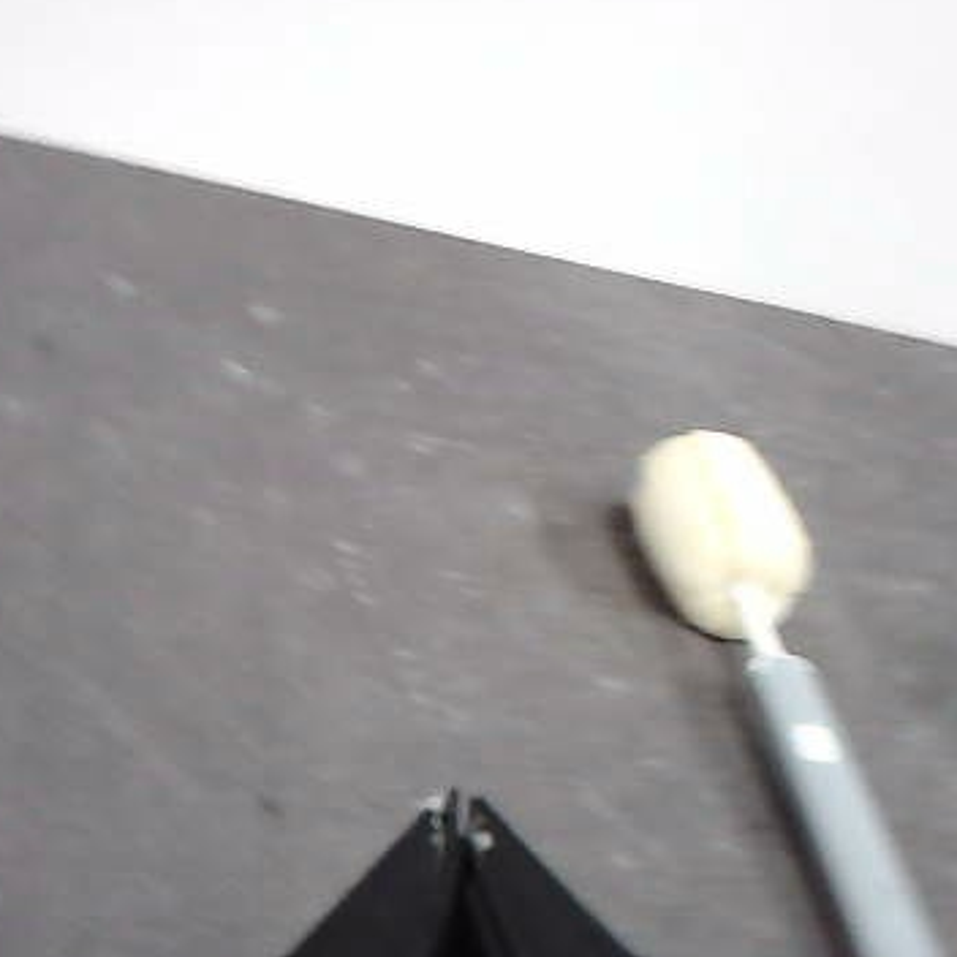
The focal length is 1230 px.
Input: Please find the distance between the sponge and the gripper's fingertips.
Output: 31.9 cm
